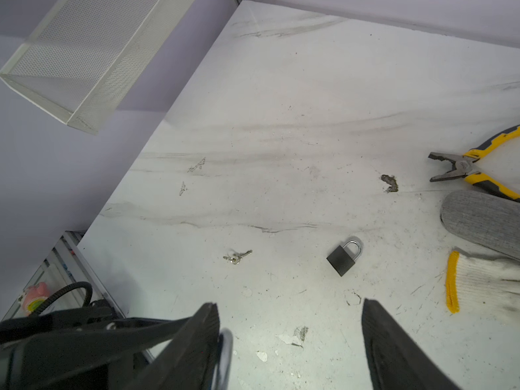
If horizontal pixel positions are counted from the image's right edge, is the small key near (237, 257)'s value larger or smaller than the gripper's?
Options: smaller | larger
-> larger
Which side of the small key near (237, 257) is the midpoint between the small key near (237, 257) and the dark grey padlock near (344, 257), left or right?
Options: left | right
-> right
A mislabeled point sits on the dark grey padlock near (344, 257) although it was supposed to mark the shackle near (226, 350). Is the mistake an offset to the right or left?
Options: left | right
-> right
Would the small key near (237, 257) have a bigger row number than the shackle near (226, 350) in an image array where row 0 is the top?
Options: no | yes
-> no
